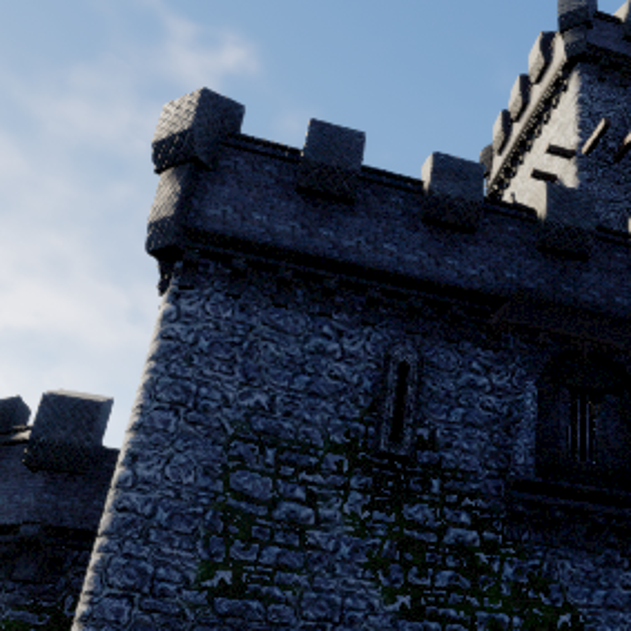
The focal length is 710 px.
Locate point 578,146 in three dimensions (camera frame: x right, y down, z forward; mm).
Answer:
(10320, -6667, 27184)

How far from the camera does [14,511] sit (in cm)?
1869

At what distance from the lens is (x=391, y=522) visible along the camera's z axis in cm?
1444

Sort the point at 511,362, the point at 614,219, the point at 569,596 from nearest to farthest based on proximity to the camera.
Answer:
1. the point at 569,596
2. the point at 511,362
3. the point at 614,219

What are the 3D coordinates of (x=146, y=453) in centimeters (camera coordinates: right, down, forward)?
(-320, 273, 1462)

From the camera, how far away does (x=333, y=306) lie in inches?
645

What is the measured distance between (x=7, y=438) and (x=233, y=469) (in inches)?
324

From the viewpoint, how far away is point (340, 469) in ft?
48.7

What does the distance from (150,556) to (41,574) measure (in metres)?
5.52

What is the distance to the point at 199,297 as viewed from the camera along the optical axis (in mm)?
16199

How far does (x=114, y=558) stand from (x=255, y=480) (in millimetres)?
2853

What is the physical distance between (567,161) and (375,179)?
1355 centimetres

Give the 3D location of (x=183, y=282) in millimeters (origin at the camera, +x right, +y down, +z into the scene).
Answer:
(-2683, -672, 16218)

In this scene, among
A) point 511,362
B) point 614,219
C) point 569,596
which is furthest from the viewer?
point 614,219

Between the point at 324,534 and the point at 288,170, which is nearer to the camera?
the point at 324,534

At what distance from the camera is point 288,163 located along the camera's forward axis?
57.5 ft

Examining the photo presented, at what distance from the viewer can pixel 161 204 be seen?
16.8m

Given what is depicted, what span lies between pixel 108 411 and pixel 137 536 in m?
6.39

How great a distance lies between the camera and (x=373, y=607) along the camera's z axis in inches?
538

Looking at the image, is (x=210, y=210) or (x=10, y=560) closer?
(x=210, y=210)

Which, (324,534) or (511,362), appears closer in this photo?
(324,534)

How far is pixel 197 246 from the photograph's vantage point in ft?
53.7

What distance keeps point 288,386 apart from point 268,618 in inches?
185
